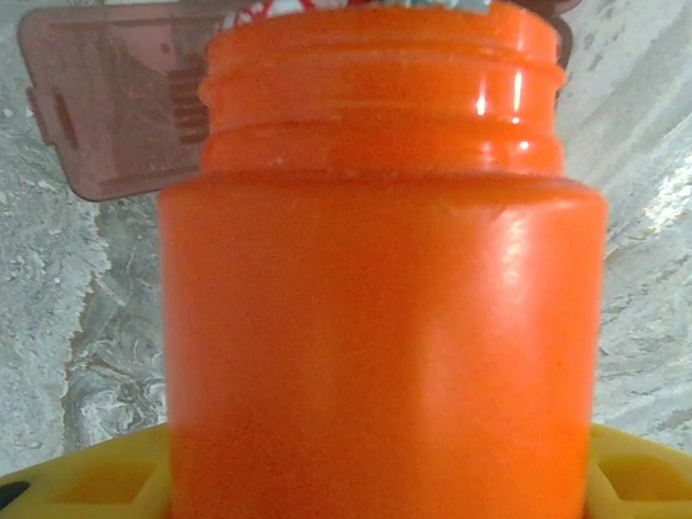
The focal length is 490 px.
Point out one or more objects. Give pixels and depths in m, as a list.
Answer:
- uncapped orange bottle [381,290]: 0.049 m

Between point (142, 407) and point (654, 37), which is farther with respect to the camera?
point (142, 407)

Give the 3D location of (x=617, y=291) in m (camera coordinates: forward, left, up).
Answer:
(0.113, -0.065, -0.008)

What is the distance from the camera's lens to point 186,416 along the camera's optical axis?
0.061 meters

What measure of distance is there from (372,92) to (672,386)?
4.81 inches

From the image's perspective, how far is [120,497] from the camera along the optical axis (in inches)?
2.87

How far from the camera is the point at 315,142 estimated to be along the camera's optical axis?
0.054 m

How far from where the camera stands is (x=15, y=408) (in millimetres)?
234

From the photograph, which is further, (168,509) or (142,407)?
(142,407)

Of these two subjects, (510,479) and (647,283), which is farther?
(647,283)

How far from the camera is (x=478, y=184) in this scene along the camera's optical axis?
0.051 meters

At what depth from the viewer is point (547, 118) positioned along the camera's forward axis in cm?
6.1

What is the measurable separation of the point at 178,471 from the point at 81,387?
0.169 meters

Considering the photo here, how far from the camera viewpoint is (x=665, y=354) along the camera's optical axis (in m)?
0.120

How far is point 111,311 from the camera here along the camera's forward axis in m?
0.171

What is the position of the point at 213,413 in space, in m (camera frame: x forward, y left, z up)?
(0.057, 0.015, -0.018)

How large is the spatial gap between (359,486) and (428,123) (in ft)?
0.130

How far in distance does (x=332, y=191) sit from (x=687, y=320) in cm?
10.6
